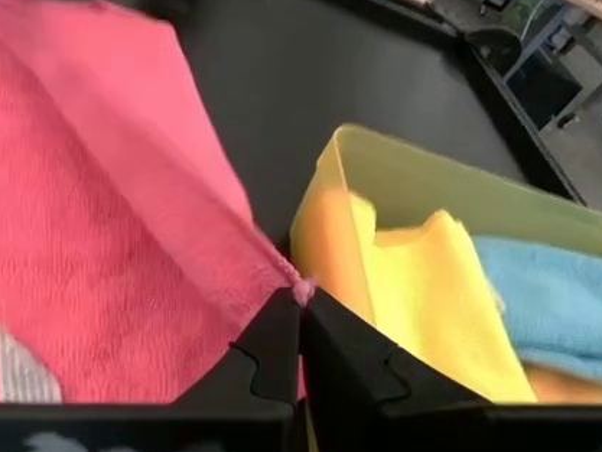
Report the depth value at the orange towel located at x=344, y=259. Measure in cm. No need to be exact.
20cm
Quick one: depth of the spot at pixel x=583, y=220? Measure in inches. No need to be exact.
12in
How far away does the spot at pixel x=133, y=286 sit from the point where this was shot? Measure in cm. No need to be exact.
19cm
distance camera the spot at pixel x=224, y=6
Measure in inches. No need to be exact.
16in
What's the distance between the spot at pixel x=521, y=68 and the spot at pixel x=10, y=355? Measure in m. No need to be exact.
2.85m
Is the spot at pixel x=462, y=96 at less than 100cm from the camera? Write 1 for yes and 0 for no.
1
